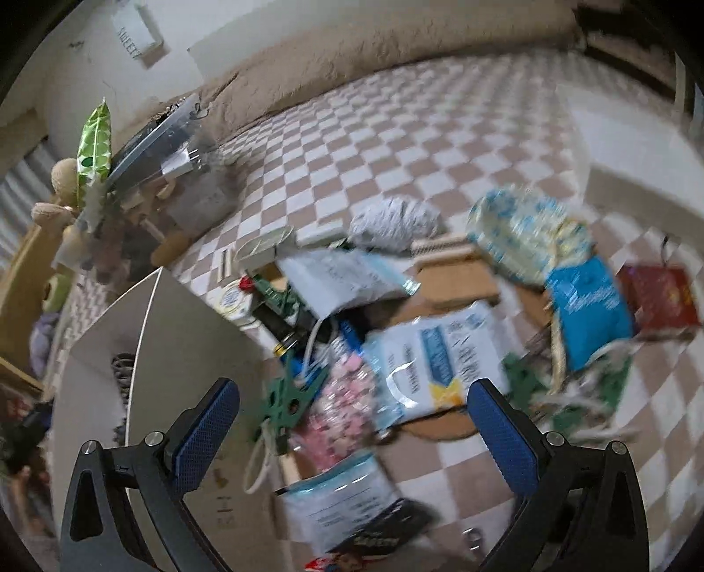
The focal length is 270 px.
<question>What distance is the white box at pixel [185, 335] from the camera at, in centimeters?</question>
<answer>14.6 cm</answer>
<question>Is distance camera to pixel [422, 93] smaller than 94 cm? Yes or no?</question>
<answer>Yes</answer>
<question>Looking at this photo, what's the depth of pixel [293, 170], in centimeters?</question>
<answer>38.9 cm</answer>
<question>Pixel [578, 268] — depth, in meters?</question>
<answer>0.137 m</answer>
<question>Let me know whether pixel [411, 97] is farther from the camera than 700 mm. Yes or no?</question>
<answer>No</answer>
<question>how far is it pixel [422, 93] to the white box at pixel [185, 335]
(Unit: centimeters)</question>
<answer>57.5 cm</answer>
